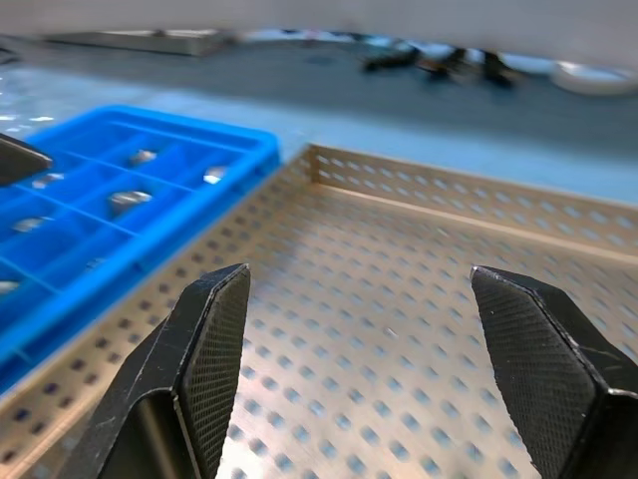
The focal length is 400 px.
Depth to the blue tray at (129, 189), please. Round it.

about 13 in

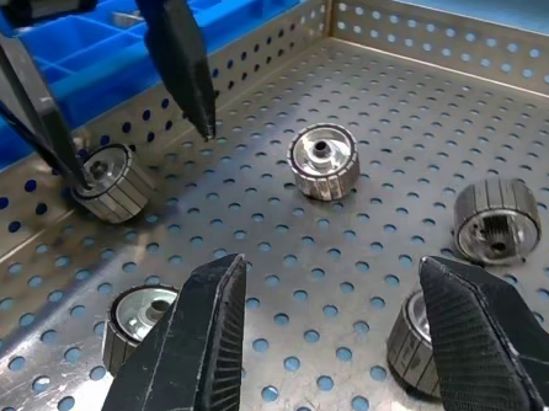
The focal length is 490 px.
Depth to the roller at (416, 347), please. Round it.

about 6 in

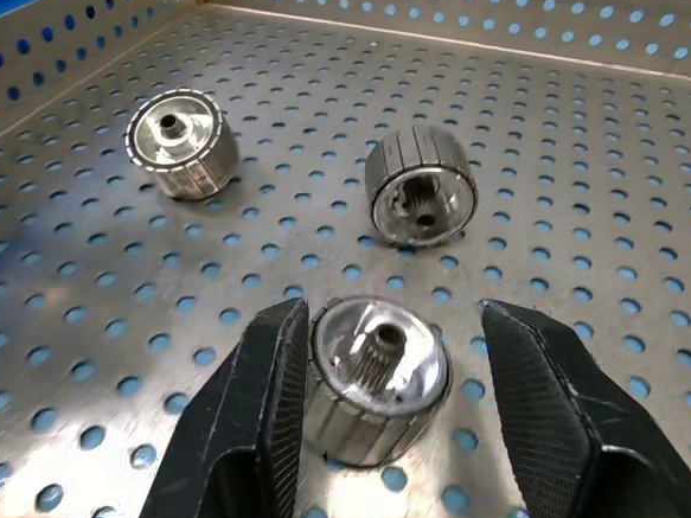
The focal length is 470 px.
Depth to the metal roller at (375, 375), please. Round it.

about 4 in

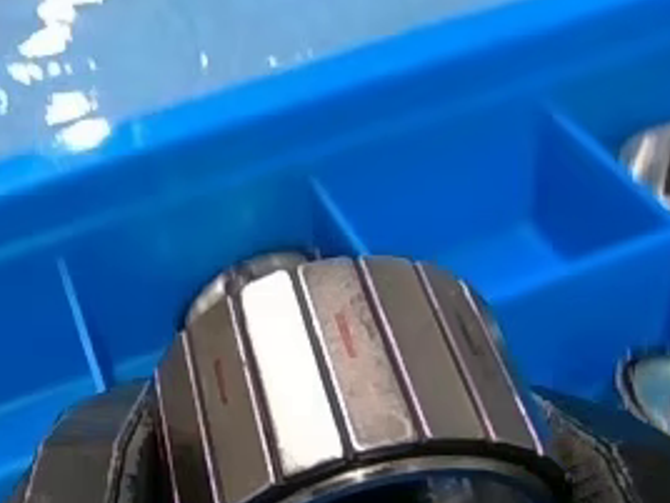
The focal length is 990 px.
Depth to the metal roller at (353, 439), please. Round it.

about 3 in

